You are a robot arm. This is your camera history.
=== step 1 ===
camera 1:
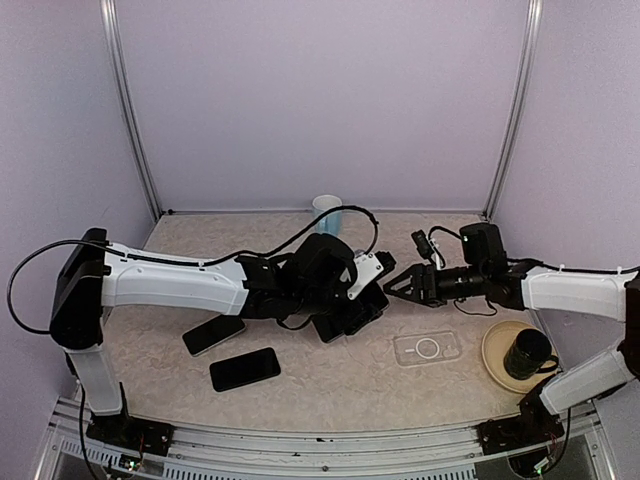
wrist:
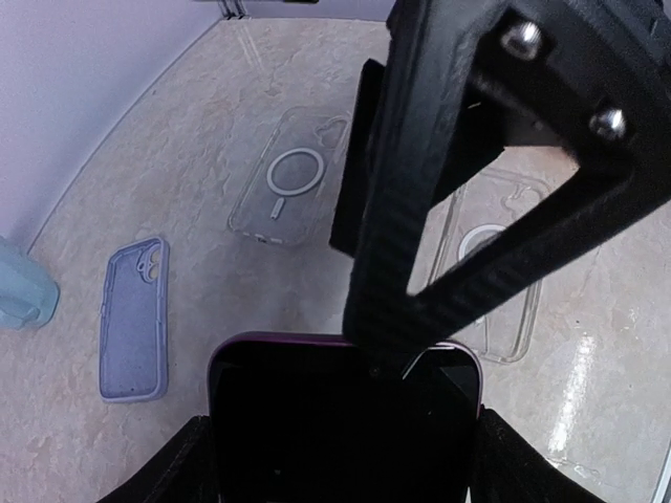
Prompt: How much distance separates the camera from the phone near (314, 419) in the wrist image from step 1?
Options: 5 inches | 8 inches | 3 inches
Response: 3 inches

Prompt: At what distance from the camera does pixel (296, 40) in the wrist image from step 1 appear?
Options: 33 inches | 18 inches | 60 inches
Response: 18 inches

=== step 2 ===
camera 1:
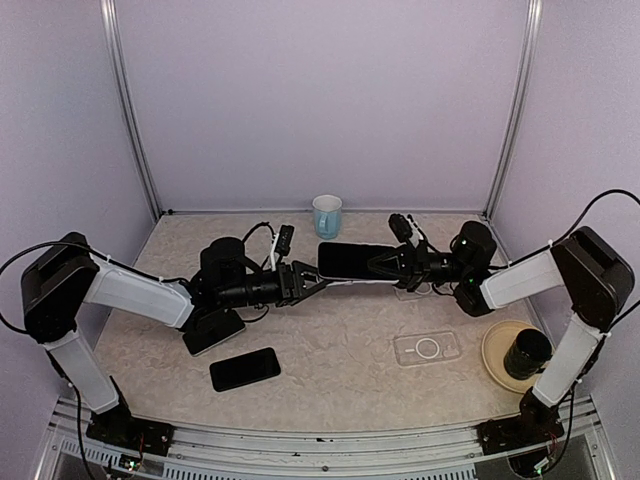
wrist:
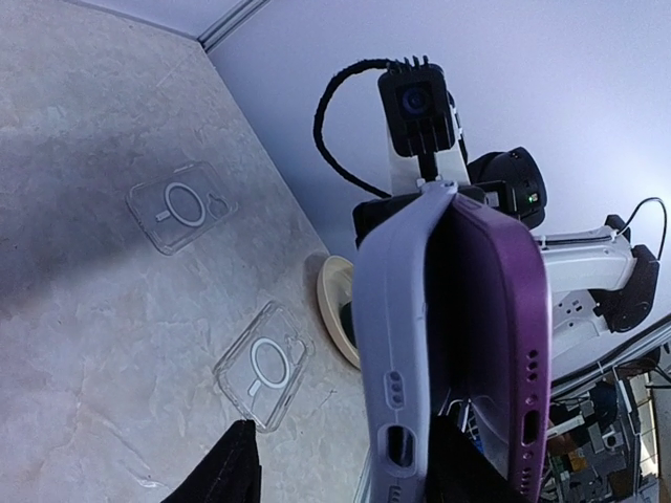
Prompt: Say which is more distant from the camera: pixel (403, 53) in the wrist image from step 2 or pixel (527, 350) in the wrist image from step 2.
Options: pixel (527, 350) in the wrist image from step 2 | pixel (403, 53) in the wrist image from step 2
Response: pixel (403, 53) in the wrist image from step 2

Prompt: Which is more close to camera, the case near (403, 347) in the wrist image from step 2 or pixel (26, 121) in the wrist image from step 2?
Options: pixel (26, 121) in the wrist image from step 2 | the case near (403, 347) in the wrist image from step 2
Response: the case near (403, 347) in the wrist image from step 2

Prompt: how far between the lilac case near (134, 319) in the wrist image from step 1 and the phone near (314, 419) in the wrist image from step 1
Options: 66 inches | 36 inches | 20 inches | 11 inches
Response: 11 inches

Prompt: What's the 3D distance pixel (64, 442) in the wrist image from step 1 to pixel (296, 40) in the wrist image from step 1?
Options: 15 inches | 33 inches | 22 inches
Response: 22 inches

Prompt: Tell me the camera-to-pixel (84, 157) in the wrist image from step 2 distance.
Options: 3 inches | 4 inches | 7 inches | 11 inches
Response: 11 inches

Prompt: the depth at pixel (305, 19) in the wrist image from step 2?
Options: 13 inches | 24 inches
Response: 24 inches

